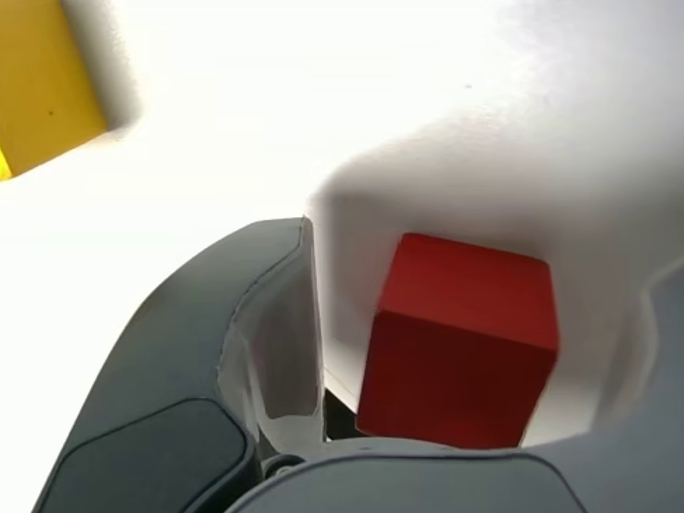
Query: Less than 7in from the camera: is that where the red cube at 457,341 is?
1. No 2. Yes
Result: 2
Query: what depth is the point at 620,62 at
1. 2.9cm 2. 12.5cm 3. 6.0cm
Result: 2
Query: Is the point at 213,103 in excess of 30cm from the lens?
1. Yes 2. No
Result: 2
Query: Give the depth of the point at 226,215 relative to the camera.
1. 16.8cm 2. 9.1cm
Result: 1
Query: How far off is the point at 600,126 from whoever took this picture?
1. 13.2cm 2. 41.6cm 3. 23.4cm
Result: 1
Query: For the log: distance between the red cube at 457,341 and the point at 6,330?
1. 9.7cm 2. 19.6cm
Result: 2
